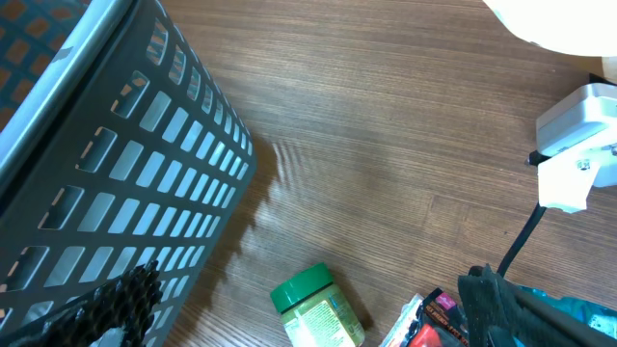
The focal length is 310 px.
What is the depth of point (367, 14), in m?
0.429
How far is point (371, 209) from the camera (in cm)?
36.1
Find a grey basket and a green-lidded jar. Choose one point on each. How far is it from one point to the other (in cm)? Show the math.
Grey basket: at (127, 174), depth ≈ 19.9 cm
Green-lidded jar: at (322, 324), depth ≈ 28.0 cm
Offset across the image ≈ 18.6 cm
Depth offset = 28.0 − 19.9 = 8.1 cm
Total distance = √(offset across the image² + depth offset²) = √(18.6² + 8.1²) = 20.3 cm
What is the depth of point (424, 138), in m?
0.368
